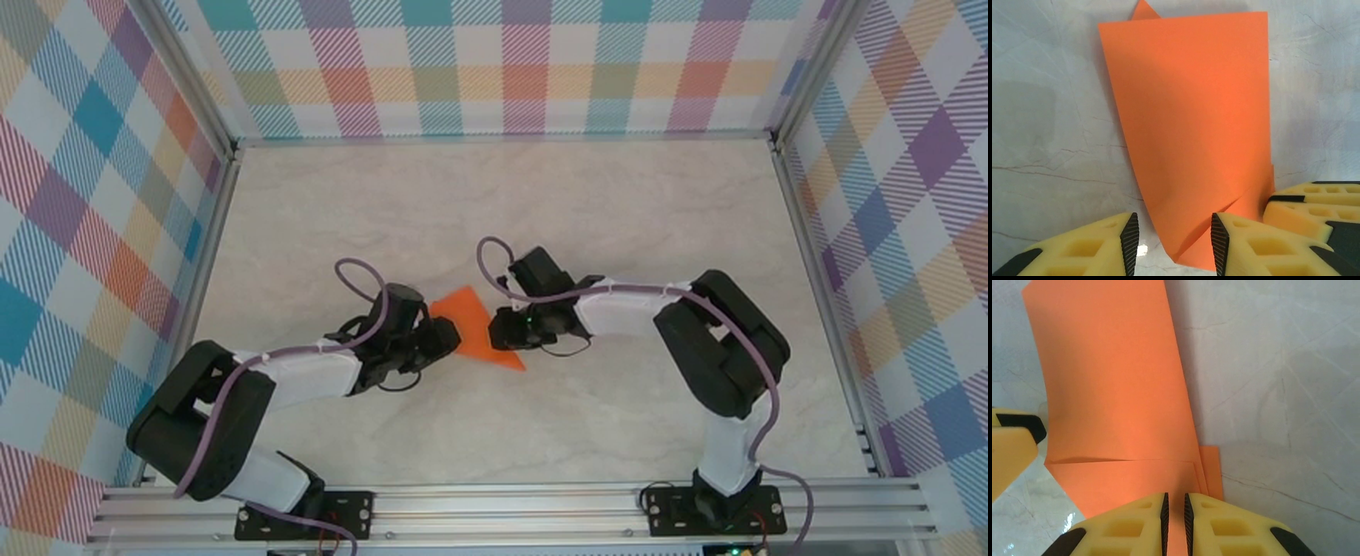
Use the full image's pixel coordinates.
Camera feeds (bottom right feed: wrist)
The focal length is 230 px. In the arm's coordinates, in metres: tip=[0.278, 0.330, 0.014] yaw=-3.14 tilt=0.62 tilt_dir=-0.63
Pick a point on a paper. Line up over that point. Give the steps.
Paper: pixel (1107, 383)
Going straight down, the gripper lands at: (1180, 500)
Gap right in the picture ≈ -0.039 m
Gap up in the picture ≈ 0.051 m
Picture right, in the arm's axes = (cos(yaw), sin(yaw)) = (cos(-3.14), sin(-3.14)) = (-1.000, -0.002)
Picture up, in the arm's axes = (-sin(yaw), cos(yaw)) = (0.002, -1.000)
Move = gap right * picture right + gap up * picture up = -0.039 * (-1.000, -0.002) + 0.051 * (0.002, -1.000) = (0.039, -0.051) m
Goal = tip + move = (0.278, 0.330) + (0.039, -0.051) = (0.317, 0.279) m
Length of the move = sqrt(0.039^2 + (-0.051)^2) = 0.064 m
Lined up to begin with (within 0.02 m)? 0.064 >= 0.02, so no
